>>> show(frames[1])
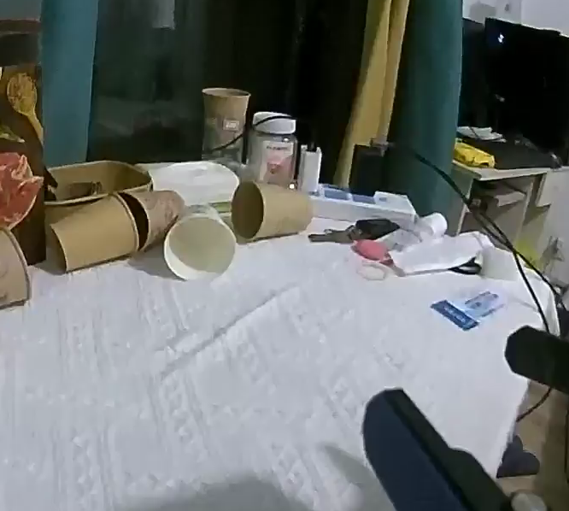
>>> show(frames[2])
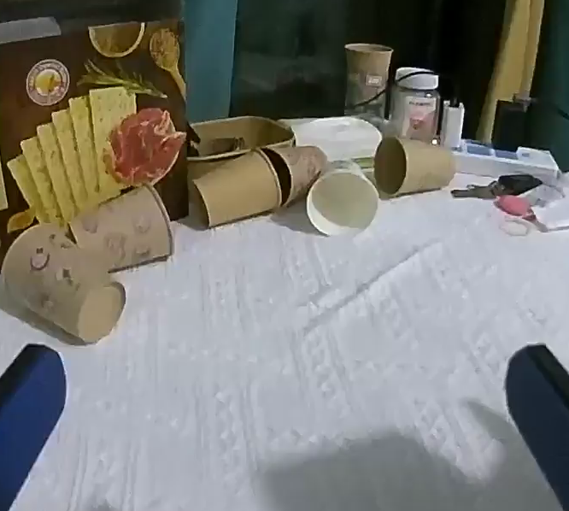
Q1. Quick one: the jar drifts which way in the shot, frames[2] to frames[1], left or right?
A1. left

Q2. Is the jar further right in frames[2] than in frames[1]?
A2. yes

